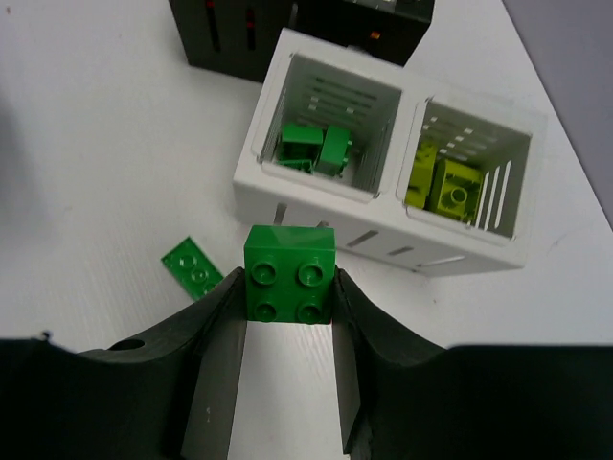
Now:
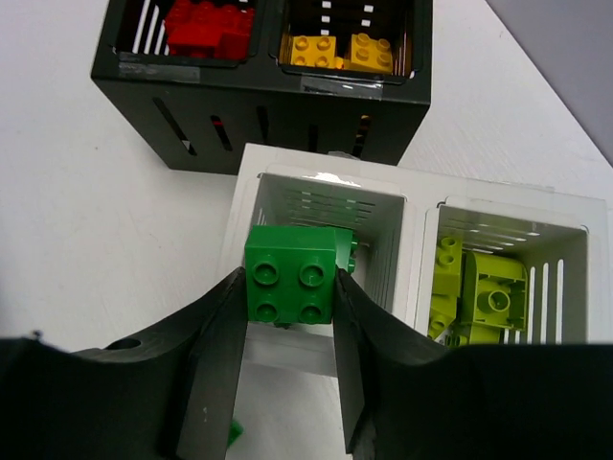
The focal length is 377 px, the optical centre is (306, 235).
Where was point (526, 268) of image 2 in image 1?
[482, 174]
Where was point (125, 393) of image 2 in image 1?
on the gripper
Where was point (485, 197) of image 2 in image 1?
[462, 100]
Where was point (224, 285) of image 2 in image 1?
on the gripper
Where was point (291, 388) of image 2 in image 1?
hidden
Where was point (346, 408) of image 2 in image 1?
on the gripper
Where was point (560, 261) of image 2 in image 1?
[509, 162]
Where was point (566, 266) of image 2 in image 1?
[512, 165]
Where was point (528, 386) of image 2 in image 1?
on the gripper
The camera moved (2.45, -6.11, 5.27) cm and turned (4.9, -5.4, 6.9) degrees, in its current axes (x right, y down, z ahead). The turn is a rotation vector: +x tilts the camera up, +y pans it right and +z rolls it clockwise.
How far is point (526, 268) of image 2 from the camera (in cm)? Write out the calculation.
In image 1: (482, 174)
Lens distortion: small
Without the rotation = (482, 174) rotated by (-4.9, 5.4, -6.9) degrees = (518, 181)
Shift in y = 181 - 268 = -87 px
Pixels from centre = 181 - 235 = -54 px
Depth = (focal length * move down - pixels from centre * move ahead) / shift = (377 * (-6.11) - (-54) * 5.27) / (-87) = (-2303.47 - (-284.58)) / (-87) = -2018.89 / (-87) = 23.2 cm
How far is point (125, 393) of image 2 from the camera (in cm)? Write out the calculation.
In image 1: it moves with the camera, so can't triangulate
Depth ~ 5.0 cm
